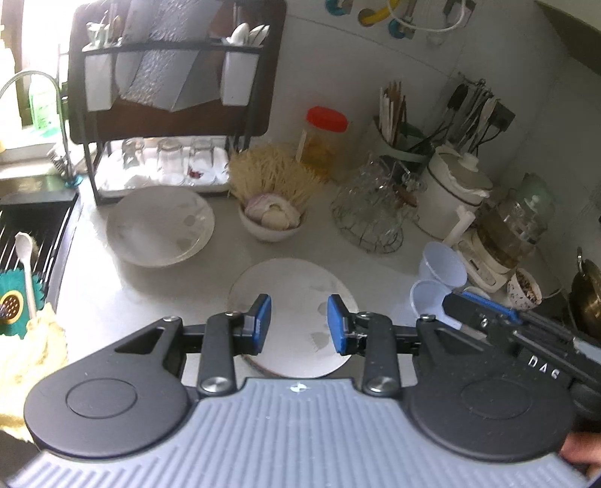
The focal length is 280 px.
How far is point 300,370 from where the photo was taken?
1.131 feet

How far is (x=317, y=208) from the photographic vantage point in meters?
0.602

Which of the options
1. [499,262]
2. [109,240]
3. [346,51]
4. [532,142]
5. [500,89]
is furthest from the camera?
[532,142]

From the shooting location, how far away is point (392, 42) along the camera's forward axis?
1.682ft

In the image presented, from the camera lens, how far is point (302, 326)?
396mm

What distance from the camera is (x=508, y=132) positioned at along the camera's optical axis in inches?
32.45

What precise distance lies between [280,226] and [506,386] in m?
0.399

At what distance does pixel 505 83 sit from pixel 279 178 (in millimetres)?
849

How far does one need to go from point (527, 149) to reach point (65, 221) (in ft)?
5.113

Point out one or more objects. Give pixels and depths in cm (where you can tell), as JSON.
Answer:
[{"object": "red-lidded jar", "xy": [325, 139], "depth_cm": 58.3}, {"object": "sink", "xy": [47, 216]}, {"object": "flat white plate", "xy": [289, 300], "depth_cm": 42.0}, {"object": "black dish rack", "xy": [169, 113]}, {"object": "larger white plate", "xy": [160, 225], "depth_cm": 44.9}]

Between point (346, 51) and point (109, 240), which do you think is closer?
point (109, 240)

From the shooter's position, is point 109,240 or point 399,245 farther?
point 399,245

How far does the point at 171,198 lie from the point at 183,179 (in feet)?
0.227

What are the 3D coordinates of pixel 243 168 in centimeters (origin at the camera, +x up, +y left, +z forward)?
(11.2, 9.3, 44.8)

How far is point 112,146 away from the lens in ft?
1.647

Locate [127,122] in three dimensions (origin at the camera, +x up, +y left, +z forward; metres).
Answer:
(0.211, 0.316, 0.417)

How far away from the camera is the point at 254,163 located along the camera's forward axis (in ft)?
1.480

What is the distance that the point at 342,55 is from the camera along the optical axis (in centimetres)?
52.1
